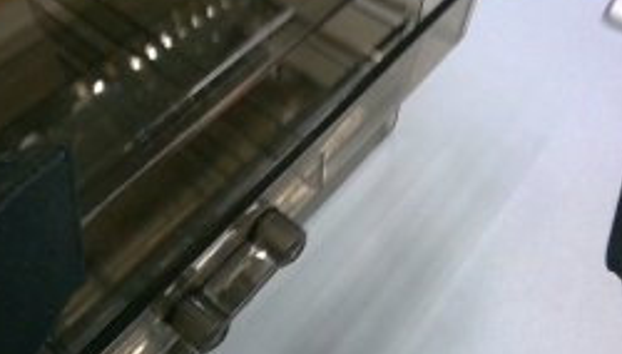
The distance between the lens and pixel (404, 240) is 0.220 m.
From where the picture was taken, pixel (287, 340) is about 0.198 m away.
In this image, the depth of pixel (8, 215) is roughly 0.065 m.
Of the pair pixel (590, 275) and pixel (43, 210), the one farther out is pixel (590, 275).
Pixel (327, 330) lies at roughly 0.201 m from the camera.
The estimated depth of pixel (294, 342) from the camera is 0.198 m.
